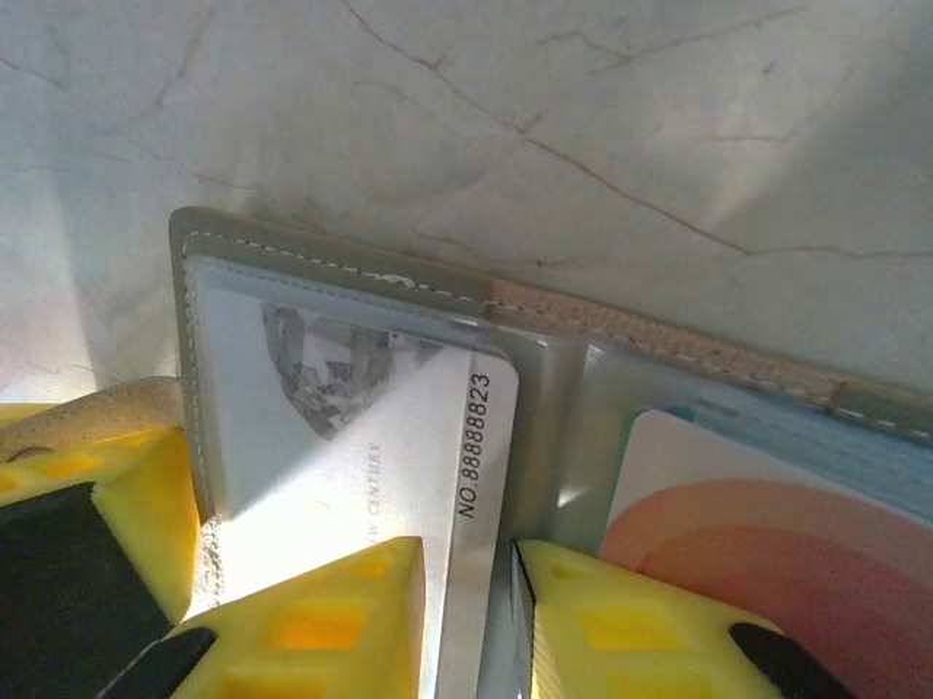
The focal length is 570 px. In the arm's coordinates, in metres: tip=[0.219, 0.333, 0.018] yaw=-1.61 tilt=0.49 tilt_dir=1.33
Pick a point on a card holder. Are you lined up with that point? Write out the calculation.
Card holder: pixel (591, 363)
Where the gripper would land: (473, 560)
Gap right in the picture: about 0.017 m
Gap up in the picture: about 0.037 m
Picture right, in the arm's axes = (cos(yaw), sin(yaw)) = (cos(-1.61), sin(-1.61)) = (-0.039, -0.999)
Picture up, in the arm's axes = (-sin(yaw), cos(yaw)) = (0.999, -0.039)
Move = gap right * picture right + gap up * picture up = 0.017 * (-0.039, -0.999) + 0.037 * (0.999, -0.039) = (0.036, -0.018) m
New position = tip + move = (0.219, 0.333) + (0.036, -0.018) = (0.255, 0.315) m
Length of the move = sqrt(0.036^2 + (-0.018)^2) = 0.040 m
Lined up (within 0.02 m)? 0.040 >= 0.02, so no
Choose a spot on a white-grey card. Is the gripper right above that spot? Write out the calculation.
White-grey card: pixel (354, 436)
Where the gripper would land: (473, 560)
Gap right in the picture: about -0.021 m
Gap up in the picture: about 0.019 m
Picture right, in the arm's axes = (cos(yaw), sin(yaw)) = (cos(-1.61), sin(-1.61)) = (-0.039, -0.999)
Picture up, in the arm's axes = (-sin(yaw), cos(yaw)) = (0.999, -0.039)
Move = gap right * picture right + gap up * picture up = -0.021 * (-0.039, -0.999) + 0.019 * (0.999, -0.039) = (0.020, 0.020) m
New position = tip + move = (0.219, 0.333) + (0.020, 0.020) = (0.239, 0.353) m
Length of the move = sqrt(0.020^2 + 0.020^2) = 0.028 m
Lined up (within 0.02 m)? 0.028 >= 0.02, so no
